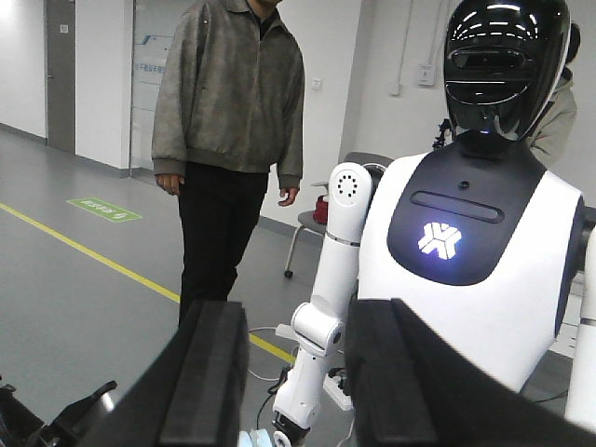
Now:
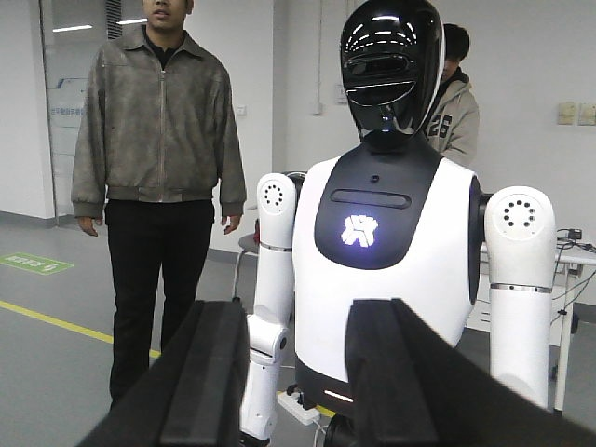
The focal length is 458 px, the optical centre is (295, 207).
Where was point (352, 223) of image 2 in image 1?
[432, 230]
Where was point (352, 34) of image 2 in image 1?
[462, 22]
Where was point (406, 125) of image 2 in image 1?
[509, 129]
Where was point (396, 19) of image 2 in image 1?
[517, 9]
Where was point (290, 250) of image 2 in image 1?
[357, 244]
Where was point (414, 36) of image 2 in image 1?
[536, 30]
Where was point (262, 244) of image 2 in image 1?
[328, 234]
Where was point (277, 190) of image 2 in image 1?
[352, 181]
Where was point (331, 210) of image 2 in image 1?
[410, 213]
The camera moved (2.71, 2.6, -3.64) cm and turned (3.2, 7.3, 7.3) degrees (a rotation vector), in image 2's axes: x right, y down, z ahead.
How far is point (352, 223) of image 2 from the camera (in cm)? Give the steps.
Match in image 1: (432, 230)
Lens distortion: small
Without the rotation = (432, 230) rotated by (-3.2, -7.3, -7.3) degrees = (374, 241)
Parallax in x = 374 - 352 = 22 px
Pixels from centre = 374 - 295 = 79 px
Depth = (focal length · move right - pixels from centre · move ahead) / parallax = (458 · 2.71 - 79 · (-3.64)) / 22 = (1241.18 - (-287.56)) / 22 = 1528.74 / 22 = 69.5 cm
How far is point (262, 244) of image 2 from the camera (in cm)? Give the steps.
Match in image 1: (328, 234)
Lens distortion: small
Without the rotation = (328, 234) rotated by (-3.2, -7.3, -7.3) degrees = (275, 259)
Parallax in y = 259 - 244 = 15 px
Pixels from centre = 259 - 207 = 52 px
Depth = (focal length · move down - pixels from centre · move ahead) / parallax = (458 · 2.6 - 52 · (-3.64)) / 15 = (1190.8 - (-189.28)) / 15 = 1380.08 / 15 = 92.0 cm
